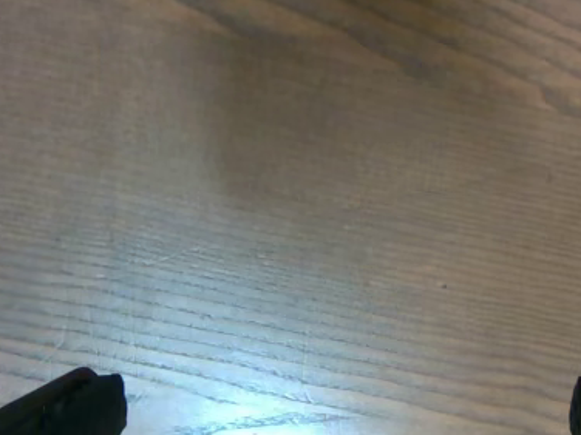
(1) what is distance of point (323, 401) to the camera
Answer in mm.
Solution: 261 mm
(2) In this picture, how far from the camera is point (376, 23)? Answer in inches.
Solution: 10.0 in
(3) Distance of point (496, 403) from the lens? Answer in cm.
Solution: 26.7 cm
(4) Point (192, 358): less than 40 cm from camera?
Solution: Yes
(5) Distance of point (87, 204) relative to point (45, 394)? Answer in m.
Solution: 0.176 m
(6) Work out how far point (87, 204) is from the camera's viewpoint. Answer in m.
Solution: 0.248 m
